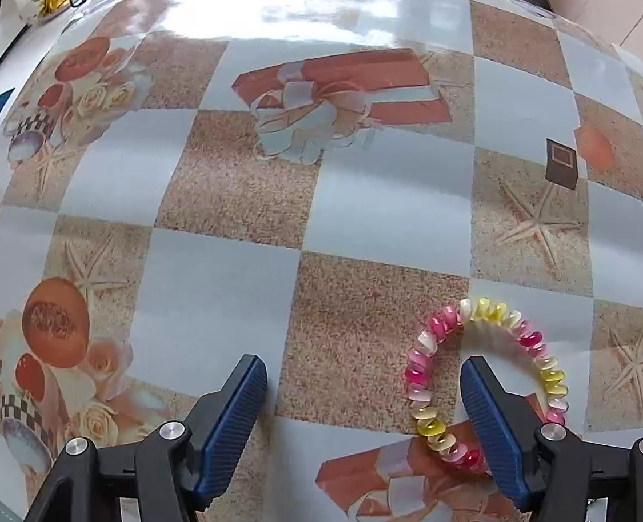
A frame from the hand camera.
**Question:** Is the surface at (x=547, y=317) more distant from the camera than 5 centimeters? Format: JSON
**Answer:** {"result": true}

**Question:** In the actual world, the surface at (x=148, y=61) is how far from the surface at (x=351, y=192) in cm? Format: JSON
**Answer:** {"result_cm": 15.1}

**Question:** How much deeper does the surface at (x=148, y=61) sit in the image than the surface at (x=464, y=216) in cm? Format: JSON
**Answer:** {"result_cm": 3.0}

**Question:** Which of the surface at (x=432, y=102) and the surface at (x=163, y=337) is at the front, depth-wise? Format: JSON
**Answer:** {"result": "surface at (x=163, y=337)"}

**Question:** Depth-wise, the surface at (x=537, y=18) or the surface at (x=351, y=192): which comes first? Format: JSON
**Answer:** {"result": "surface at (x=351, y=192)"}

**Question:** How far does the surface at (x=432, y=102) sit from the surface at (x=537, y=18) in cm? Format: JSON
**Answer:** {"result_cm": 13.5}

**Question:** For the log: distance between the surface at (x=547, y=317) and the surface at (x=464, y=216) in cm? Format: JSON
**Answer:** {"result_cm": 5.7}

